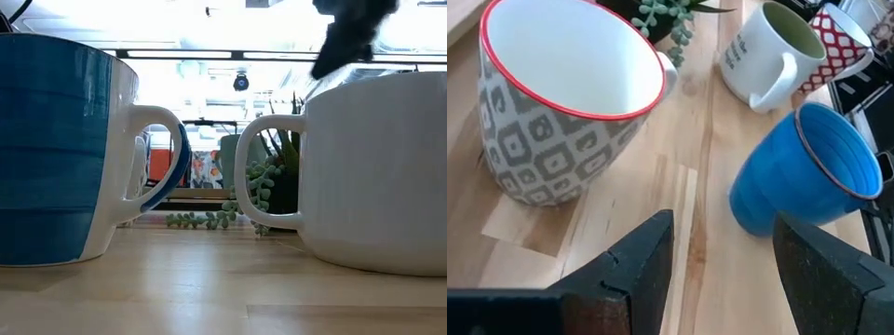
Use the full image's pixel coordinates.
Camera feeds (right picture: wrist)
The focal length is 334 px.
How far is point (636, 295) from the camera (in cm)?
6.1
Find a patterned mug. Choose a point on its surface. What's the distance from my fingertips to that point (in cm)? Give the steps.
Where the fingertips would meet: at (728, 225), depth ~ 11.0 cm
Patterned mug: at (562, 109), depth ~ 13.2 cm
Ahead = object depth - fingertip depth = 13.2 - 11.0 = 2.2 cm
Right of the fingertips ~ -6.4 cm
Down from the fingertips ~ -4.2 cm
Straight-line distance = sqrt(ahead**2 + right**2 + down**2) = sqrt(2.2**2 + (-6.4)**2 + (-4.2)**2) = 8.0 cm
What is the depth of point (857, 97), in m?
0.821
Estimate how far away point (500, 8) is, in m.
0.146
